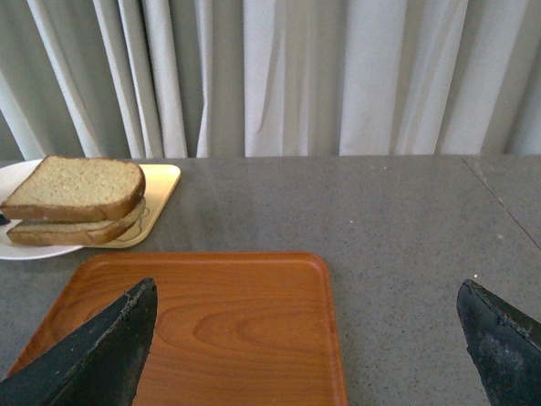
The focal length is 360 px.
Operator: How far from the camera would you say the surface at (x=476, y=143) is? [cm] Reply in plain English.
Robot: From the lens, the surface at (x=476, y=143) is about 66.4 cm away.
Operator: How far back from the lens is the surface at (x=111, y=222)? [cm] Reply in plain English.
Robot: The z-distance from the camera to the surface at (x=111, y=222) is 43.1 cm.
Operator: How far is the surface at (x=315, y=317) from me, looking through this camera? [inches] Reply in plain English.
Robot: Looking through the camera, the surface at (x=315, y=317) is about 15.0 in away.
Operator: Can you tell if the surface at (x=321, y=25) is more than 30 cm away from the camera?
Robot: yep
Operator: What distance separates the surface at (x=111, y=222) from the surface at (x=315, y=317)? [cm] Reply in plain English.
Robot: As the crow flies, the surface at (x=111, y=222) to the surface at (x=315, y=317) is 25.9 cm.
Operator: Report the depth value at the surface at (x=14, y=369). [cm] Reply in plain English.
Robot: The surface at (x=14, y=369) sits 33.5 cm from the camera.
